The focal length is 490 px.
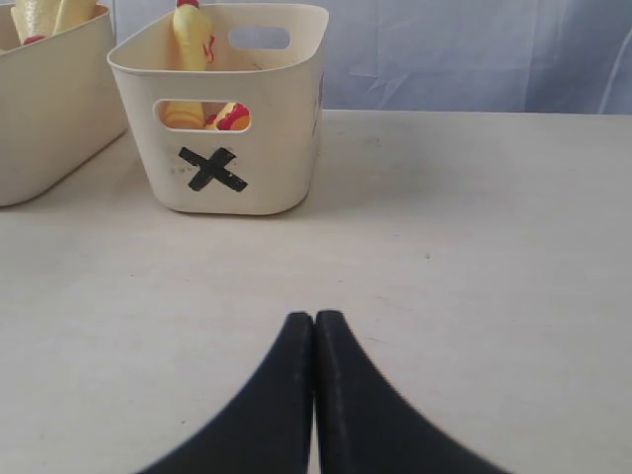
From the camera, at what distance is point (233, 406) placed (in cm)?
7.7

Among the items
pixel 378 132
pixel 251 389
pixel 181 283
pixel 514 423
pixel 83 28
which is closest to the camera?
pixel 251 389

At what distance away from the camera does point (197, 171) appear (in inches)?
17.09

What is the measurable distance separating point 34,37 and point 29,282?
0.977 ft

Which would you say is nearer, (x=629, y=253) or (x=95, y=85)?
(x=629, y=253)

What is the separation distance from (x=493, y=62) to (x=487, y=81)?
0.094 feet

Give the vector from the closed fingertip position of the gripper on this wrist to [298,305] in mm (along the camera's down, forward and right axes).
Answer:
(35, 247, -11)

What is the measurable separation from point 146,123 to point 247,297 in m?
0.170

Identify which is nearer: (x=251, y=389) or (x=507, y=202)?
(x=251, y=389)

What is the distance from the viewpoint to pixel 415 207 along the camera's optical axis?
47.0cm

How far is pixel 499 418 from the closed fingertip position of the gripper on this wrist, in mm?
217

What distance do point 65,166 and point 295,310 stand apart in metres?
0.332

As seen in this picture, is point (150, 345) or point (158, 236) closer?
point (150, 345)

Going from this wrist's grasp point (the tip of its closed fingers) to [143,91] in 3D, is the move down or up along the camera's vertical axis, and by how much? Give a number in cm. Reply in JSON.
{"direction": "up", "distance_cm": 13.2}

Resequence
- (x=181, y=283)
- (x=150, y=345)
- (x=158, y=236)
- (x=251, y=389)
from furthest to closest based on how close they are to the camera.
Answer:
1. (x=158, y=236)
2. (x=181, y=283)
3. (x=150, y=345)
4. (x=251, y=389)

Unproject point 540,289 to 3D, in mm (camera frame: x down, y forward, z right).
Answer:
(55, 373, 172)

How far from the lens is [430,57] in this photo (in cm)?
73.6

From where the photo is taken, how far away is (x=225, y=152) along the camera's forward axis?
418 mm

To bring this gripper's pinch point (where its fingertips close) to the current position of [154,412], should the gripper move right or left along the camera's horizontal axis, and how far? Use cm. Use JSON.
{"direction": "left", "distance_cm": 9.6}

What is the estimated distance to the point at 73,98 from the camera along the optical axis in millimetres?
521

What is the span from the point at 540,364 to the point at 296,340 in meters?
0.273

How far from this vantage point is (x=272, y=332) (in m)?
0.346

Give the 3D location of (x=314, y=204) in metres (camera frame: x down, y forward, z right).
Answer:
(-0.012, 0.479, 0.000)

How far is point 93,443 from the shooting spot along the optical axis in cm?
28.2

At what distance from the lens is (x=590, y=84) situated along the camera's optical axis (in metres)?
0.718

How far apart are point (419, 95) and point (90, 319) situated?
0.591 m

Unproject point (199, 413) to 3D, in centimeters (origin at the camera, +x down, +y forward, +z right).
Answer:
(11.9, 29.6, -6.9)
